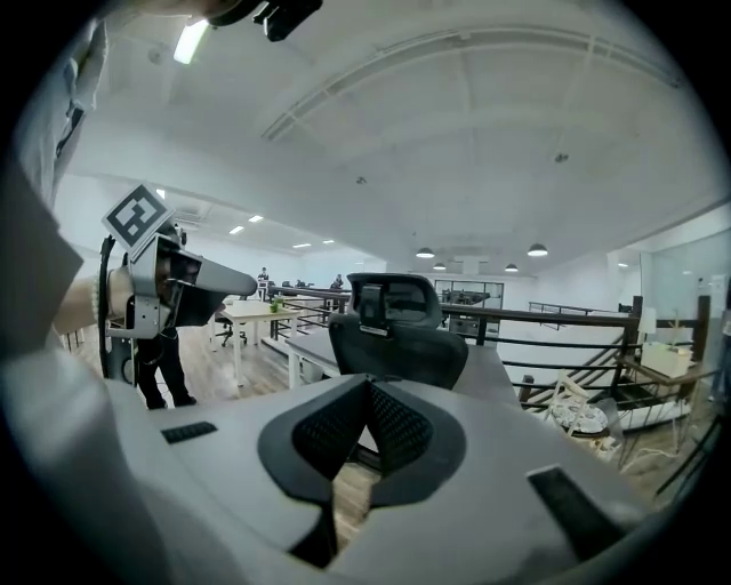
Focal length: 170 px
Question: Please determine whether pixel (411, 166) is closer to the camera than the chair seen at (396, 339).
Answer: No.

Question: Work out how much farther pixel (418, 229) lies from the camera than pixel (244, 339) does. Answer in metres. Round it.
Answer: 2.1

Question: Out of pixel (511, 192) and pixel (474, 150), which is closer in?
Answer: pixel (474, 150)

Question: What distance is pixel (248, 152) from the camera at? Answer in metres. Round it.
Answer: 1.9

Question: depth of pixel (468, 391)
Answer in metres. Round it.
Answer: 0.5

